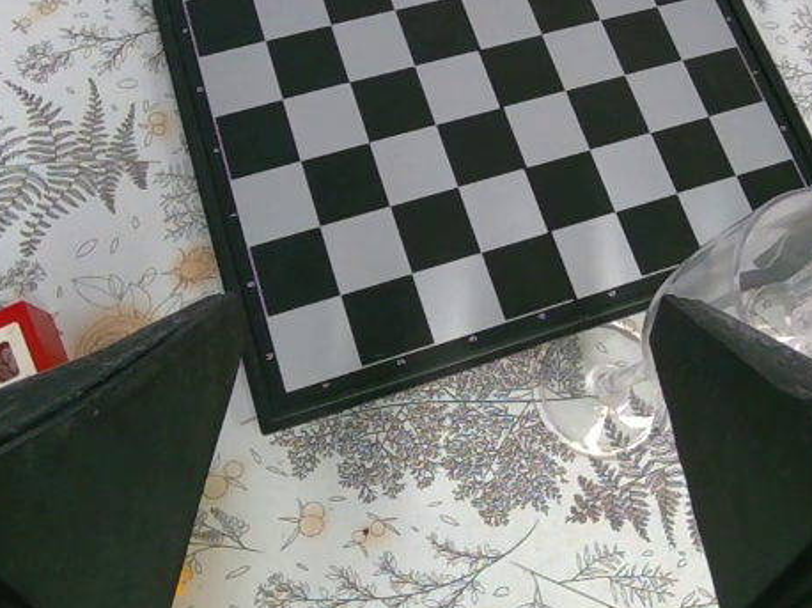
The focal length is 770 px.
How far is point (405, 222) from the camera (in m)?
0.38
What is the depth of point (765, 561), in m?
0.10
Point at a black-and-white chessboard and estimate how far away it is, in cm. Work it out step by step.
Location: (490, 116)
Opposite edges: (194, 156), (743, 16)
Size in pixels = sqrt((743 - 194)**2 + (156 - 16)**2) = 567 px
Actual size ~ 31.1 cm
Distance = focal length * actual size / size in pixels = 770 * 31.1 / 567 = 42.2 cm
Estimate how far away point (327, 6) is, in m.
0.41
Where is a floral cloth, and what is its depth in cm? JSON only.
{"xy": [405, 518], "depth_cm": 35.2}
